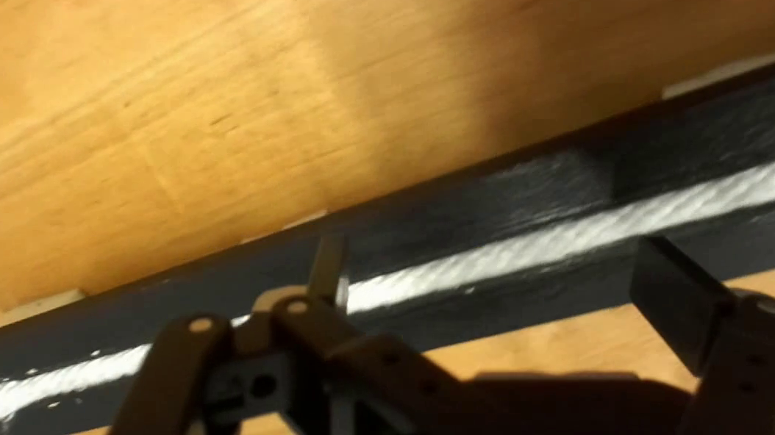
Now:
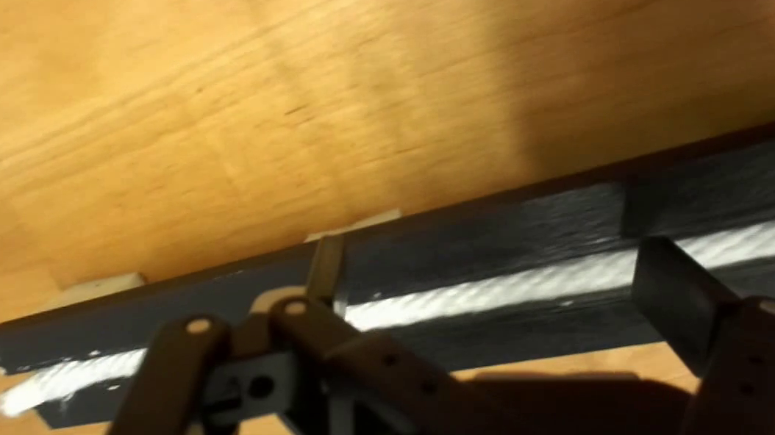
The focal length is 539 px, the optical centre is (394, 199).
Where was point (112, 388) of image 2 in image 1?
[52, 405]
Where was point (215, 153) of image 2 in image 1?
[147, 166]
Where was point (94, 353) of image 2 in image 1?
[31, 371]
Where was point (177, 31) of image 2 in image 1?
[101, 48]
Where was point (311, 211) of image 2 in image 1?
[244, 217]
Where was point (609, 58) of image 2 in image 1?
[506, 55]
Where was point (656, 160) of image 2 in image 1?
[541, 144]
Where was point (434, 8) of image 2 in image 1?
[342, 15]
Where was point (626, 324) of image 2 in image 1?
[532, 302]
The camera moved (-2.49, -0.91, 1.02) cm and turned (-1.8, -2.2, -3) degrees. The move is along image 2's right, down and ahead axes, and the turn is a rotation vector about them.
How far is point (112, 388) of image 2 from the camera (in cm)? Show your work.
In image 1: (52, 405)
Lens distortion: small
Without the rotation = (52, 405) rotated by (1.8, 2.2, 3) degrees = (74, 364)
Disparity in x = 74 - 112 = -38 px
Pixels from centre = 74 - 394 = -320 px
Depth = (focal length * move right - pixels from centre * move ahead) / disparity = (539 * (-2.49) - (-320) * 1.02) / (-38) = (-1342.11 - (-326.4)) / (-38) = -1015.71 / (-38) = 26.7 cm
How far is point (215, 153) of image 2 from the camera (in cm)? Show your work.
In image 1: (147, 166)
Lens distortion: small
Without the rotation = (147, 166) rotated by (1.8, 2.2, 3) degrees = (173, 137)
Disparity in x = 173 - 215 = -42 px
Pixels from centre = 173 - 394 = -221 px
Depth = (focal length * move right - pixels from centre * move ahead) / disparity = (539 * (-2.49) - (-221) * 1.02) / (-42) = (-1342.11 - (-225.42)) / (-42) = -1116.69 / (-42) = 26.6 cm
